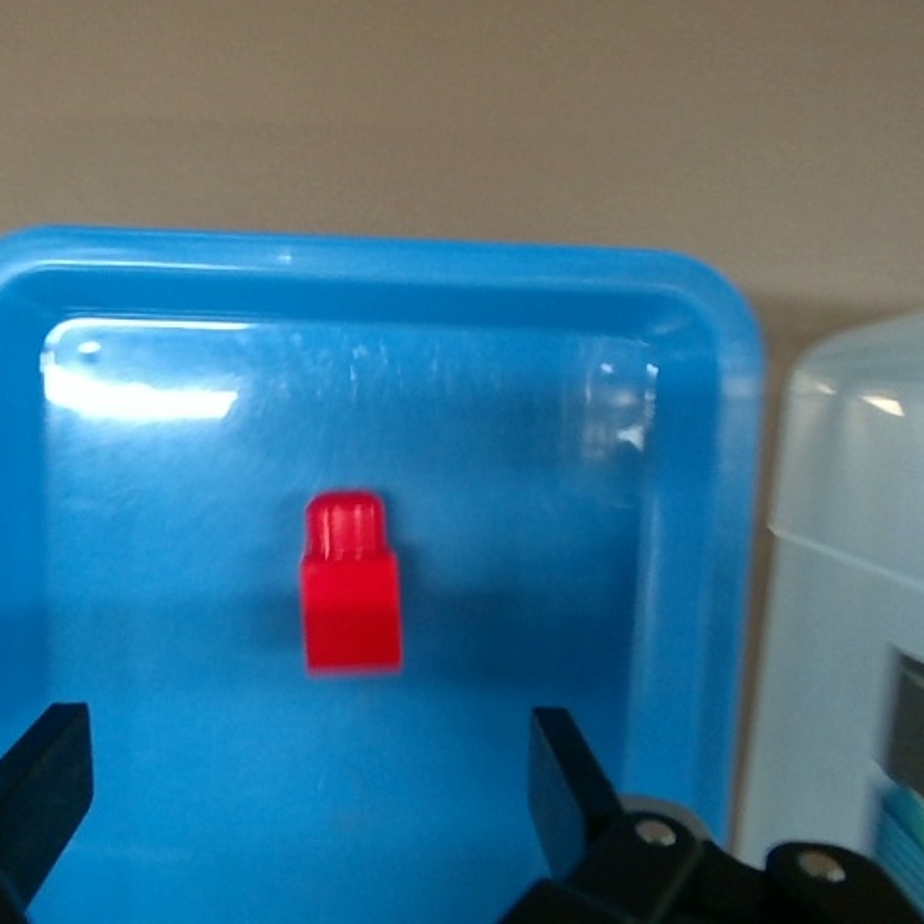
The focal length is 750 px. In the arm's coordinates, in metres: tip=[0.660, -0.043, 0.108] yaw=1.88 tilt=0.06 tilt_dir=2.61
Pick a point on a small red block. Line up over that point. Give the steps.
Small red block: at (347, 572)
Where the gripper would land: (314, 658)
Gap right in the image ≈ 0.012 m
Gap up in the image ≈ 0.027 m
Image right, in the arm's axes = (cos(yaw), sin(yaw)) = (cos(1.88), sin(1.88)) = (-0.304, 0.953)
Image up, in the arm's axes = (-sin(yaw), cos(yaw)) = (-0.953, -0.304)
Move = gap right × image right + gap up × image up = 0.012 × (-0.304, 0.953) + 0.027 × (-0.953, -0.304) = (-0.029, 0.003) m
Goal = tip + move = (0.660, -0.043) + (-0.029, 0.003) = (0.631, -0.040) m
Length of the move = √((-0.029)² + 0.003²) = 0.029 m
Lined up already (within 0.02 m)? 0.029 ≥ 0.02, so no
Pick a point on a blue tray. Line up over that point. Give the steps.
Blue tray: at (151, 393)
Where the gripper would land: (314, 658)
Gap right in the image ≈ -0.055 m
Gap up in the image ≈ 0.086 m
Image right, in the arm's axes = (cos(yaw), sin(yaw)) = (cos(1.88), sin(1.88)) = (-0.304, 0.953)
Image up, in the arm's axes = (-sin(yaw), cos(yaw)) = (-0.953, -0.304)
Move = gap right × image right + gap up × image up = -0.055 × (-0.304, 0.953) + 0.086 × (-0.953, -0.304) = (-0.065, -0.079) m
Goal = tip + move = (0.660, -0.043) + (-0.065, -0.079) = (0.595, -0.122) m
Length of the move = √((-0.065)² + (-0.079)²) = 0.102 m
Lined up already (within 0.02 m)? 0.102 ≥ 0.02, so no
